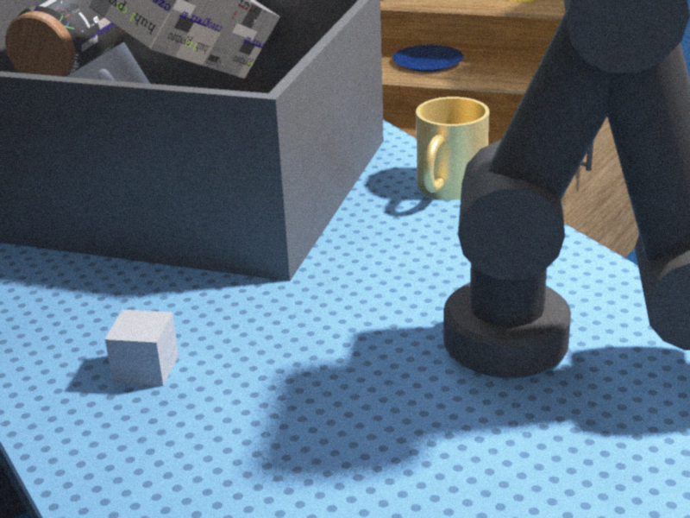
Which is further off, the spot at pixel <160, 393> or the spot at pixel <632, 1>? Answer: The spot at pixel <160, 393>
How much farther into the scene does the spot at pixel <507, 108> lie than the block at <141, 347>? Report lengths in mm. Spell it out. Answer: One thousand nine hundred ninety-nine millimetres
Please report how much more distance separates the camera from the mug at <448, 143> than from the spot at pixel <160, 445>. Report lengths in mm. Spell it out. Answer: Two hundred seventy-three millimetres
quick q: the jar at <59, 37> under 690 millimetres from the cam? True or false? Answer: False
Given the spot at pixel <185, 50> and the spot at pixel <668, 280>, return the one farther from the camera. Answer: The spot at pixel <185, 50>
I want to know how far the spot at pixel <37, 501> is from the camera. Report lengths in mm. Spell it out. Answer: Seven hundred thirty-one millimetres
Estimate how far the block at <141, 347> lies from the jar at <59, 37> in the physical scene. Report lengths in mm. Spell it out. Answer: Three hundred eighty-four millimetres
